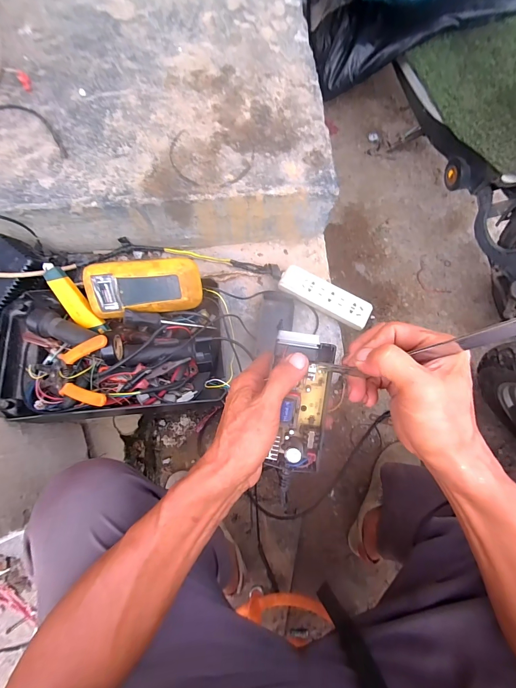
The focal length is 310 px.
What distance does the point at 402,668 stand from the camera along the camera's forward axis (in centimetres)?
34.2

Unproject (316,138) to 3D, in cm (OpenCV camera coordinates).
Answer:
(10.6, -37.3, 55.6)

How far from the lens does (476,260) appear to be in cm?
91.4

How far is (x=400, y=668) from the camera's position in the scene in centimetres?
34.3

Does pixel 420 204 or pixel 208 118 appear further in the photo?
pixel 420 204

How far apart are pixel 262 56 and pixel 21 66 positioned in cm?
47.1

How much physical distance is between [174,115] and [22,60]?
1.094 feet

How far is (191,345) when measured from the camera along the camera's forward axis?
49.8 cm

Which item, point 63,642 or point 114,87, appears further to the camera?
point 114,87

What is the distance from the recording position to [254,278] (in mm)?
618

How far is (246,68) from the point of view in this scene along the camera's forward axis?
60.2cm

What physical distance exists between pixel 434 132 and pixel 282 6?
50.4 centimetres

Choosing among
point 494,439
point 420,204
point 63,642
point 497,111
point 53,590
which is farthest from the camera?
point 420,204

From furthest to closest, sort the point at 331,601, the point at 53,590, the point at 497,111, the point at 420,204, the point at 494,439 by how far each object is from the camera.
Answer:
1. the point at 420,204
2. the point at 494,439
3. the point at 497,111
4. the point at 331,601
5. the point at 53,590

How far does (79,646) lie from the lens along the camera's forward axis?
0.24 metres

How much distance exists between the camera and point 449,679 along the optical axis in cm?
31.6

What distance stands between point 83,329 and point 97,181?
0.25m

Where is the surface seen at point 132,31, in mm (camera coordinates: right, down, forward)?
(-258, -641, 628)

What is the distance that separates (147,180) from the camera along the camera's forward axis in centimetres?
52.5

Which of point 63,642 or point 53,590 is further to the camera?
point 53,590

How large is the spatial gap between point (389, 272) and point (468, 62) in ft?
1.78

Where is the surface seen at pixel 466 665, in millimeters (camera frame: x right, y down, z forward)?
(212, 326, 311)

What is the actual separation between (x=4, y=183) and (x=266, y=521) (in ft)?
2.76
